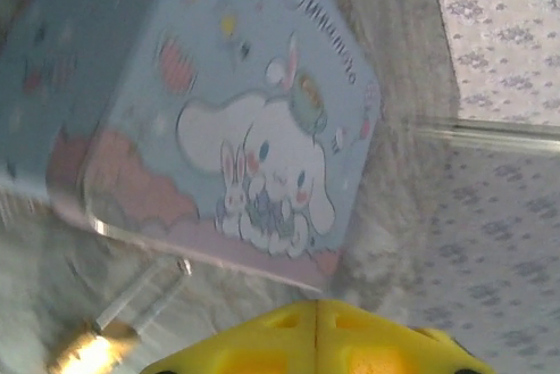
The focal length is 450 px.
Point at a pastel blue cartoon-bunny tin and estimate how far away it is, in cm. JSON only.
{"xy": [201, 130], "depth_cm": 14.5}
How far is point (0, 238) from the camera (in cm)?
16.8
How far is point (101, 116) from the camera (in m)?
0.114
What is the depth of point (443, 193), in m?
0.863
